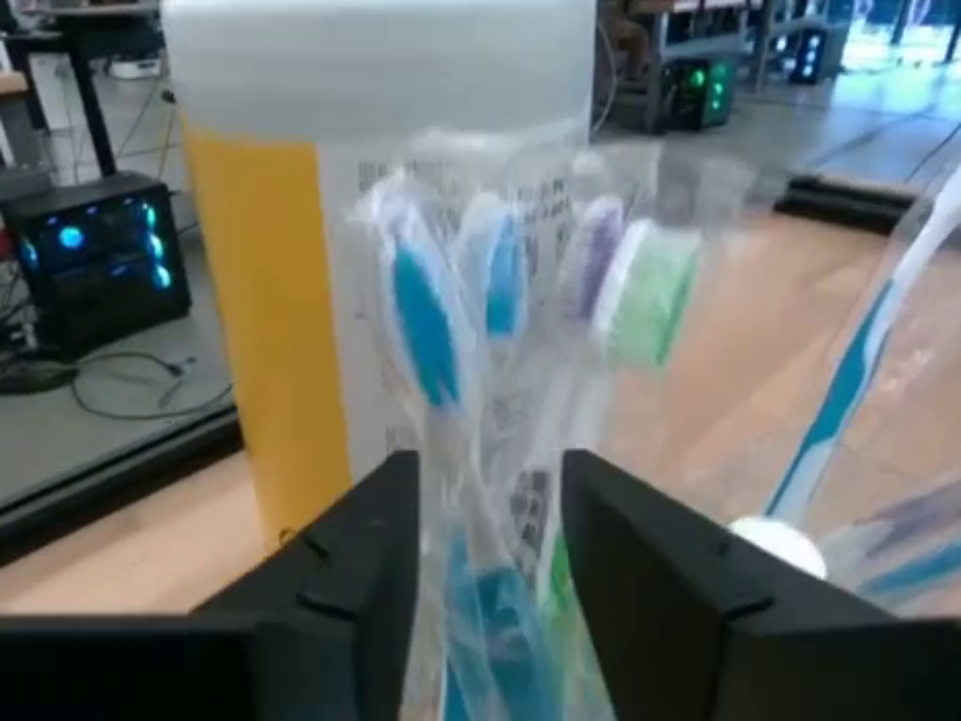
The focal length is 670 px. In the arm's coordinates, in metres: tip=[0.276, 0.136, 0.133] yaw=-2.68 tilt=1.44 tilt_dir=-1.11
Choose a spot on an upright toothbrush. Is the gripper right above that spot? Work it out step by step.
Upright toothbrush: at (484, 600)
Spot straight below the gripper: (479, 647)
Gap right in the image ≈ 0.000 m
Gap up in the image ≈ 0.005 m
Image right, in the arm's axes = (cos(yaw), sin(yaw)) = (cos(-2.68), sin(-2.68)) = (-0.895, -0.445)
Image up, in the arm's axes = (-sin(yaw), cos(yaw)) = (0.445, -0.895)
Move = gap right × image right + gap up × image up = 0.000 × (-0.895, -0.445) + 0.005 × (0.445, -0.895) = (0.002, -0.004) m
Target = tip + move = (0.276, 0.136) + (0.002, -0.004) = (0.278, 0.132) m
Length of the move = √(0.002² + (-0.004)²) = 0.004 m
Lined up (within 0.02 m)? 0.004 < 0.02, so yes
